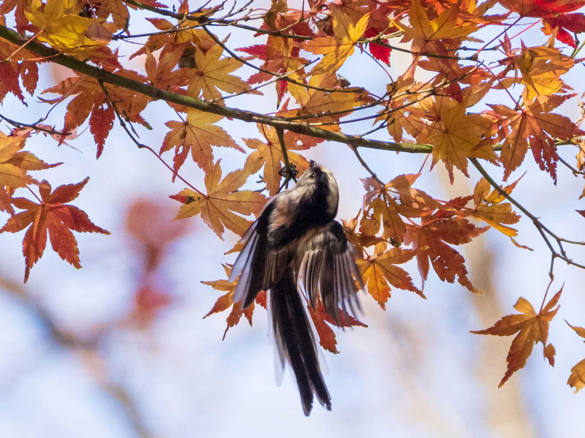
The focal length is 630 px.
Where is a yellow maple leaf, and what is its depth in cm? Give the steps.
Pixel: (526, 334)
Edge pixels: (498, 385), (561, 287)
Apparent size = √((561 − 498)² + (385 − 287)²) = 117 px
Real size ≈ 6.4 cm
Depth = focal length × real size ÷ apparent size = 630 × 6.4 ÷ 117 = 34.5 cm
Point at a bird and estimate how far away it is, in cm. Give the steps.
Pixel: (297, 260)
Edge pixels: (306, 414), (309, 161)
Apparent size = √((309 − 306)² + (414 − 161)²) = 253 px
Real size ≈ 13.5 cm
Depth = focal length × real size ÷ apparent size = 630 × 13.5 ÷ 253 = 33.6 cm
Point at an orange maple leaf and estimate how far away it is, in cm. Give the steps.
Pixel: (99, 104)
Edge pixels: (42, 100), (144, 107)
Apparent size = √((144 − 42)² + (107 − 100)²) = 102 px
Real size ≈ 5.1 cm
Depth = focal length × real size ÷ apparent size = 630 × 5.1 ÷ 102 = 31.5 cm
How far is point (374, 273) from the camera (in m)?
0.342
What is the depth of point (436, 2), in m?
0.289
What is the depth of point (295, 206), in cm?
33.7
